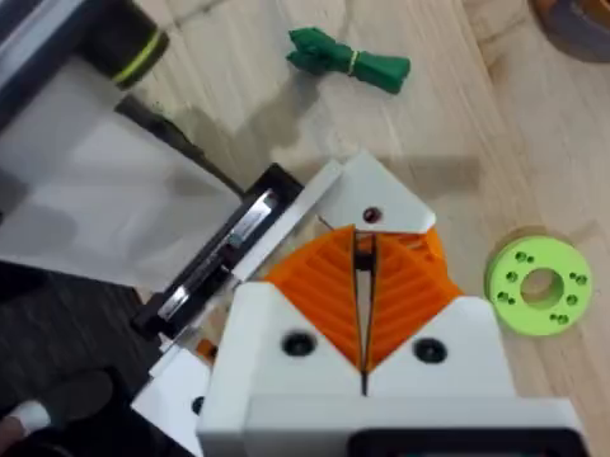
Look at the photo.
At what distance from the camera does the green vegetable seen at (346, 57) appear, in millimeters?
Around 361 mm.
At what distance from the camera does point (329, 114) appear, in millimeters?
Around 394 mm.
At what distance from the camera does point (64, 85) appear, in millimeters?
Around 123 mm.
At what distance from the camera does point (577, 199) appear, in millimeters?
Around 386 mm.
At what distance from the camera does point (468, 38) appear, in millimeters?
Around 375 mm.
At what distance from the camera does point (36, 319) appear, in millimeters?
Around 1321 mm.
